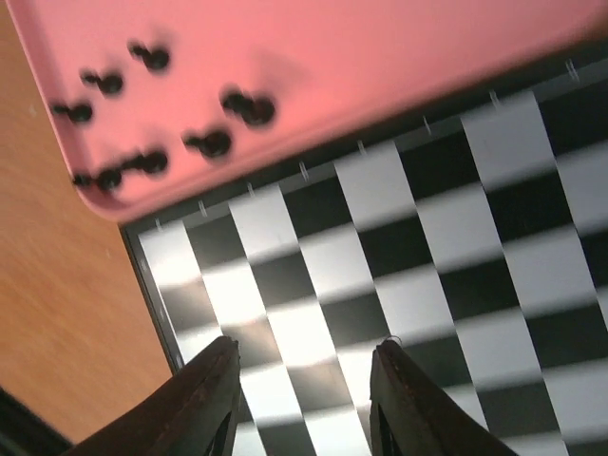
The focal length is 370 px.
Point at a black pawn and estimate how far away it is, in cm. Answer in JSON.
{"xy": [155, 57], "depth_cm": 21.4}
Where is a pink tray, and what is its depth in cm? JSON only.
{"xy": [343, 64], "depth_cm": 19.5}
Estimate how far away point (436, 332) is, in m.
0.187
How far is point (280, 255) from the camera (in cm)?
20.3
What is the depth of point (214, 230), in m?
0.212
